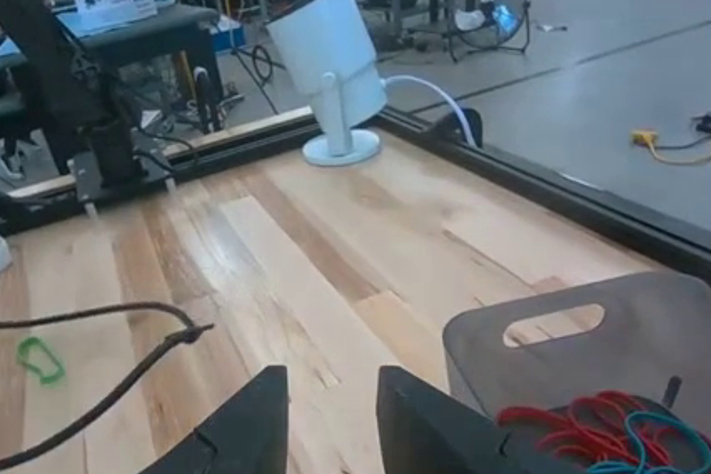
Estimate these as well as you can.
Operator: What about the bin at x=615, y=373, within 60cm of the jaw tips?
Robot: yep
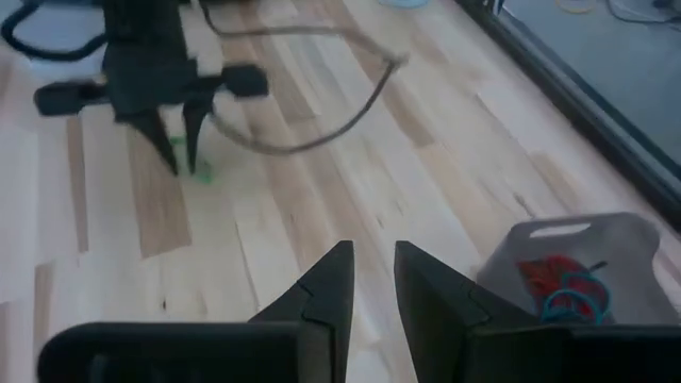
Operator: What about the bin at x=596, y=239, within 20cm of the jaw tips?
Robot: nope
